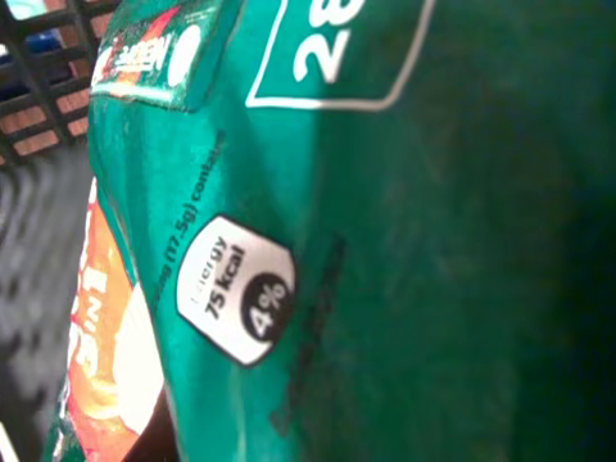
estimated depth of point column 72, row 186 = 28.6 cm
larger camera distance point column 89, row 26 or point column 66, row 249 = Point column 66, row 249
measured distance point column 16, row 235 to point column 22, row 270 = 2.5 cm
distance camera to point column 22, row 270 = 26.3 cm
point column 14, row 167 range from camera = 25.7 cm
depth reading for point column 22, row 313 = 25.4 cm
